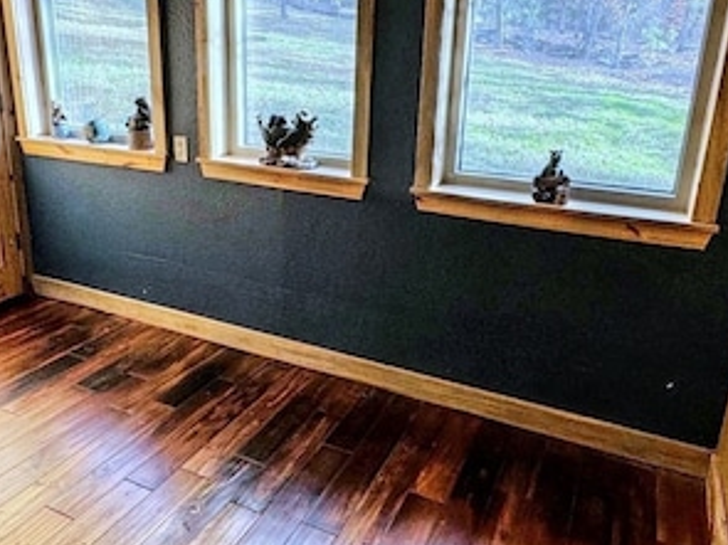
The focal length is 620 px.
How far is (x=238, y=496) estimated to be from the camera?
207cm

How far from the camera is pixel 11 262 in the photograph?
336 cm

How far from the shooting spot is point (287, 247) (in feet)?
9.15

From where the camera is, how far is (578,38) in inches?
84.8

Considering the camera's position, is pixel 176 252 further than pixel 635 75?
Yes

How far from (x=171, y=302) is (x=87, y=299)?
0.60 m

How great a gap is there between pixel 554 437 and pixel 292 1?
205 cm

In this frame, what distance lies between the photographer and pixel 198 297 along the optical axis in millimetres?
3073

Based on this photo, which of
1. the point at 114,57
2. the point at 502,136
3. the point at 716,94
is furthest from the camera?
the point at 114,57

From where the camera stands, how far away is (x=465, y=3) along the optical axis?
2.22m

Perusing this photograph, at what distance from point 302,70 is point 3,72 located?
5.57 feet

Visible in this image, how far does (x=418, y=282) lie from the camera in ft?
8.46

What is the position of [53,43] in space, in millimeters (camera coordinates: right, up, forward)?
(-1655, 1225, 3122)

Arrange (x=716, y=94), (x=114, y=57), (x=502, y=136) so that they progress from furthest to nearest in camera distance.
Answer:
(x=114, y=57)
(x=502, y=136)
(x=716, y=94)

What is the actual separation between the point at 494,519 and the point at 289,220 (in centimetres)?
144

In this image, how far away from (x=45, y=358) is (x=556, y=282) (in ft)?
7.50

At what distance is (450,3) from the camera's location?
220 cm

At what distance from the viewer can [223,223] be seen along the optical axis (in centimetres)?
289

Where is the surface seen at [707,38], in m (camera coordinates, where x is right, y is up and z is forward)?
(1.08, 0.75, 2.01)

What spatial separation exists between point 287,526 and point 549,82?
175cm

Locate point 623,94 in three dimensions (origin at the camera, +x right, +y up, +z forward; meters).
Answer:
(0.88, 0.62, 2.16)

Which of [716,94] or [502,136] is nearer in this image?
[716,94]

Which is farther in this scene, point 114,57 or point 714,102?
point 114,57
